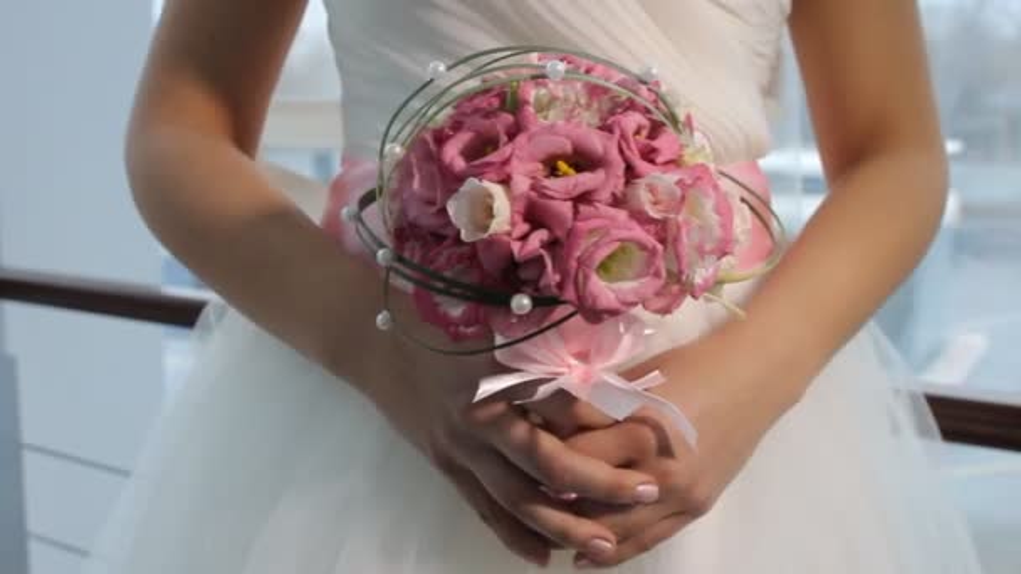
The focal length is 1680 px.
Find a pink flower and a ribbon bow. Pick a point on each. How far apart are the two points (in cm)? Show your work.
Pink flower: pixel (697, 239), depth: about 85.1 cm
Ribbon bow: pixel (586, 370), depth: about 89.4 cm
Difference in the image plane: about 8.7 cm
Depth difference = 89.4 - 85.1 = 4.3 cm
Straight-line distance = sqrt(difference in the image plane^2 + depth difference^2) = sqrt(8.7^2 + 4.3^2) = 9.7 cm
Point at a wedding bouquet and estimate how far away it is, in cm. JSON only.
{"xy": [553, 215], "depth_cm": 82.7}
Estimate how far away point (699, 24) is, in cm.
109.6
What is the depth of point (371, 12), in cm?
112.4
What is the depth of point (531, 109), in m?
0.868
